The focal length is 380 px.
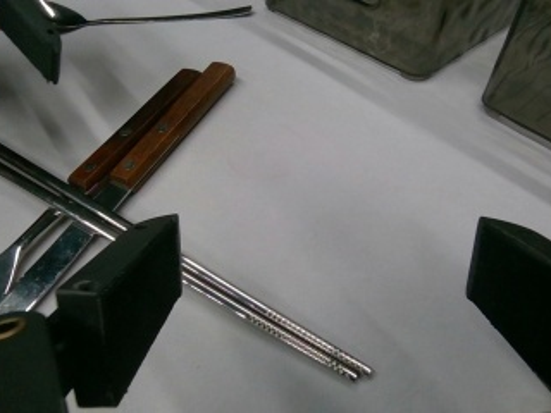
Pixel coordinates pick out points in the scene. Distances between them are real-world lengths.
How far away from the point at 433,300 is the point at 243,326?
69mm

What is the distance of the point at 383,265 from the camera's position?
0.143 m

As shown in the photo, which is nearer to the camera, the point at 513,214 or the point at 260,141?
the point at 513,214

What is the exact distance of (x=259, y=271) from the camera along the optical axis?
0.148 metres

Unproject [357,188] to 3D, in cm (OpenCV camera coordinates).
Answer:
(3.7, -0.8, 16.8)

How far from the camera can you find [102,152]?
18.7 centimetres

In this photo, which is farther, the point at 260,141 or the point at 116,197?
the point at 260,141

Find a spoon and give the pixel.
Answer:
(155, 16)

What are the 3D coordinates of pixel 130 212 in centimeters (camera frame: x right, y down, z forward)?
(-6.7, 0.3, 17.4)

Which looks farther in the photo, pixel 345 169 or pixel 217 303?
pixel 345 169

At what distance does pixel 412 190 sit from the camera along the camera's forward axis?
0.536 feet

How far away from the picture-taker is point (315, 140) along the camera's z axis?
7.48 inches

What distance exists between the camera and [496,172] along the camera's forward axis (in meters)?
0.164

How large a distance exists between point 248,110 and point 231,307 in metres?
0.115

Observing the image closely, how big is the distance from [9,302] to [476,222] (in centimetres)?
18.7

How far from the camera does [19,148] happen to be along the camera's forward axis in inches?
8.36

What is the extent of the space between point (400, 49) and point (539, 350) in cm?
18.0

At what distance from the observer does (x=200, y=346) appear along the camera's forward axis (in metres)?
0.132
